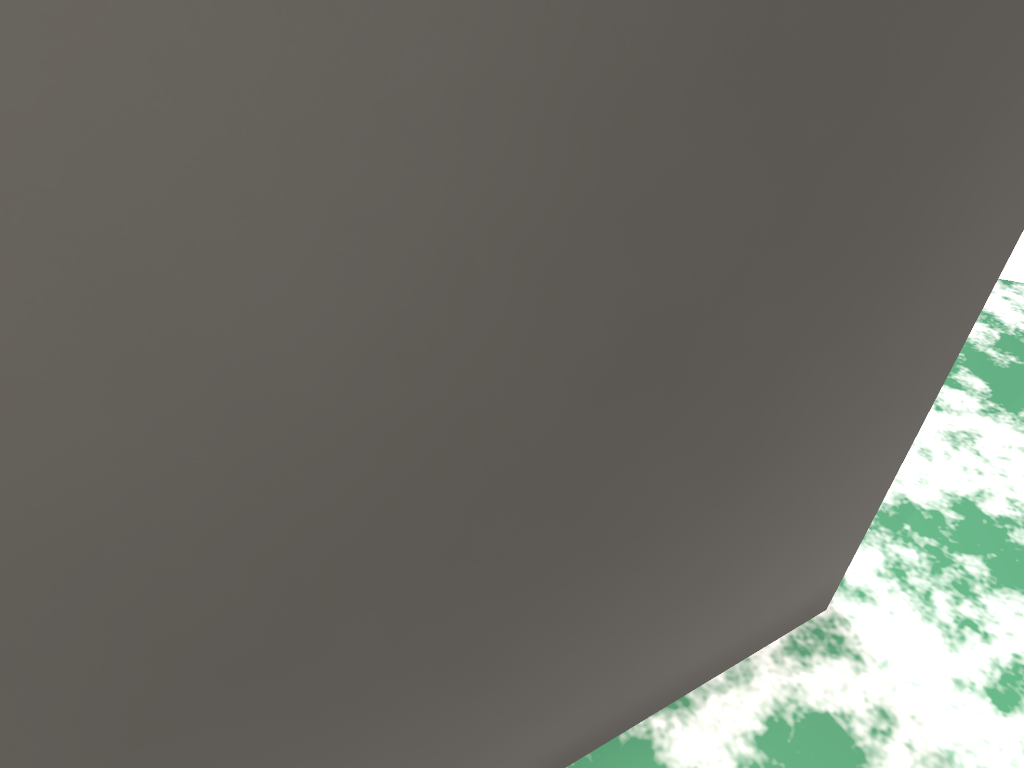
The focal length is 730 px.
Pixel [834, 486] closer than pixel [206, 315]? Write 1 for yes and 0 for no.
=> 0
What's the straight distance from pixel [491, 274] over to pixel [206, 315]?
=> around 57 mm
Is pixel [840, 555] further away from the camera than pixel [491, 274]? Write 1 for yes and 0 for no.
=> 1
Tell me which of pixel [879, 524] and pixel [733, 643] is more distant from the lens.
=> pixel [879, 524]
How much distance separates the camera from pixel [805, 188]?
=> around 192 mm
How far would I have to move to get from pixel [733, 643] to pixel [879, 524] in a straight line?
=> around 168 mm
